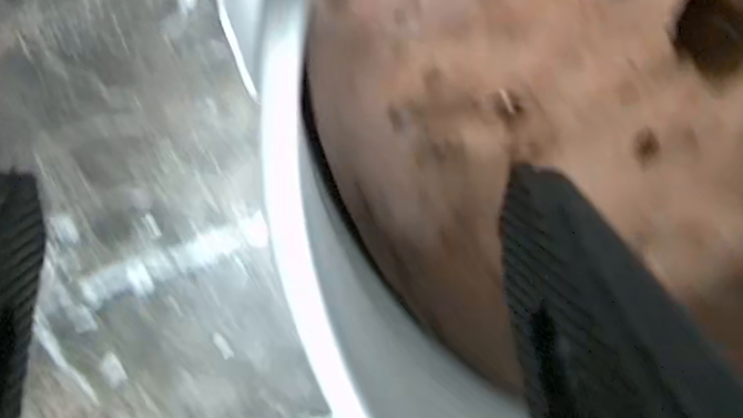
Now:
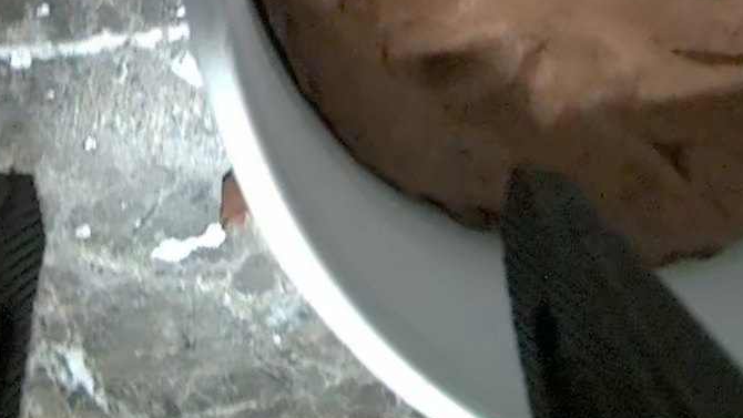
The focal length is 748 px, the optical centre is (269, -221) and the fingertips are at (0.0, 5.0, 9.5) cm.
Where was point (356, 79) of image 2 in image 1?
[471, 309]
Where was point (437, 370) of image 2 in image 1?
out of view
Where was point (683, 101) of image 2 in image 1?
out of view
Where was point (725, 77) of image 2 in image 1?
out of view
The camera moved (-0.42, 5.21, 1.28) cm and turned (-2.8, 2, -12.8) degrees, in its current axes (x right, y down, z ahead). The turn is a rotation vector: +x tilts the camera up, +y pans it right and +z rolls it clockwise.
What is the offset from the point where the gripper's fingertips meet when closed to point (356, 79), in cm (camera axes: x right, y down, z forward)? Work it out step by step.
Match in image 1: (471, 309)
Lens distortion: small
Without the rotation = (471, 309) rotated by (2.8, -2, 12.8) degrees = (324, 280)
Disparity in y = 280 − 79 = 201 px
Pixels from centre = 280 − (-221) = 501 px
Depth = (focal length × move down − pixels from centre × move ahead) ÷ disparity = (748 × 5.21 − 501 × 1.28) ÷ 201 = (3897.08 − 641.28) ÷ 201 = 3255.8 ÷ 201 = 16.2 cm
Right of the camera ≈ 1.9 cm
Down from the camera ≈ 6.1 cm
Offset = (right, down, depth) − fingertips = (1.9, 6.1, 16.2) − (0.0, 5.0, 9.5) = (1.9, 1.1, 6.7) cm
Between the fingers? no
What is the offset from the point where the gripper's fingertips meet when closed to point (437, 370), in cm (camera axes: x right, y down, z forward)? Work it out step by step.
Match in image 1: out of view, so can't triangulate
Depth by eye ≈ 11.7 cm
Right of the camera ≈ 2.6 cm
Down from the camera ≈ 8.7 cm
Offset = (right, down, depth) − fingertips = (2.6, 8.7, 11.7) − (0.0, 5.0, 9.5) = (2.6, 3.7, 2.2) cm
Between the fingers? no
